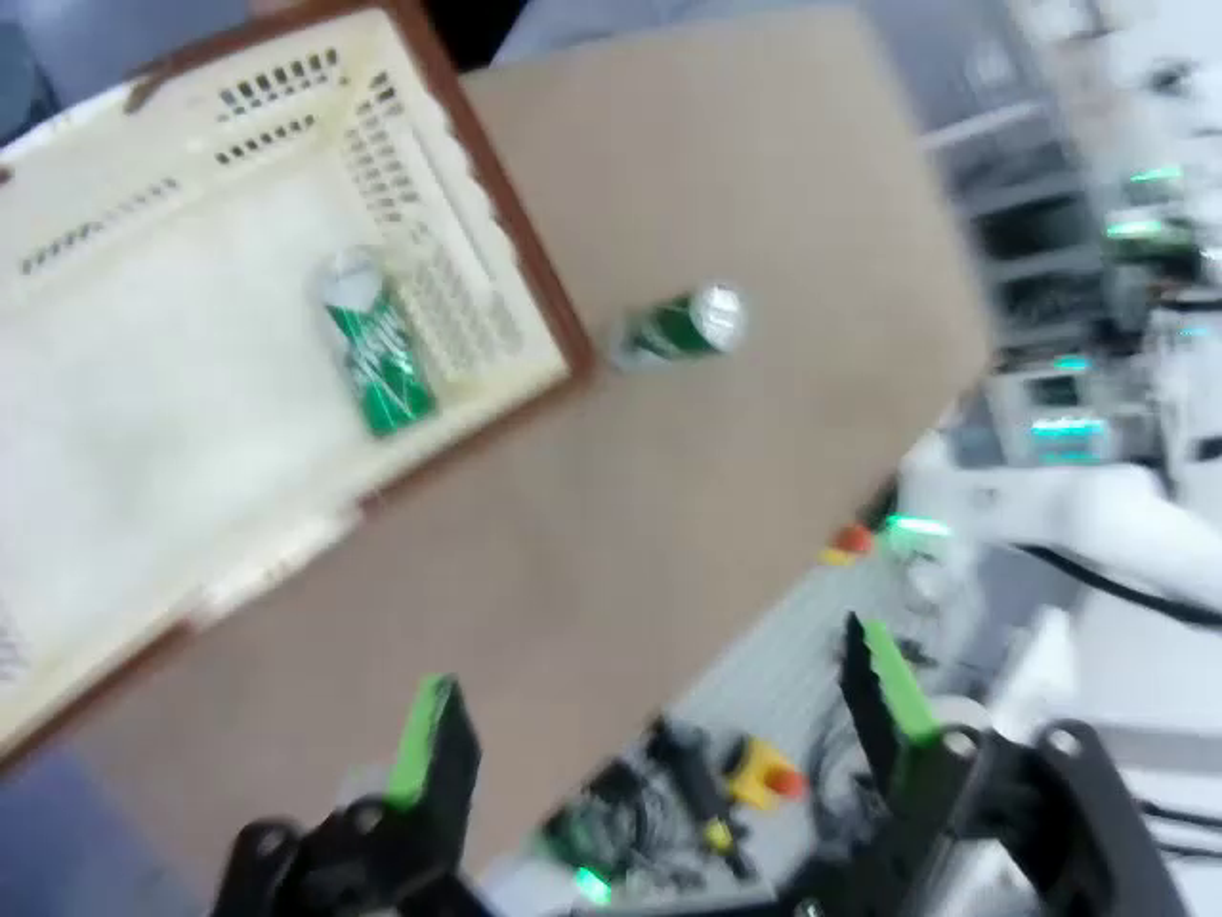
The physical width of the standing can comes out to 0.050 m.
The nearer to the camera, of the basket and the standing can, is the basket.
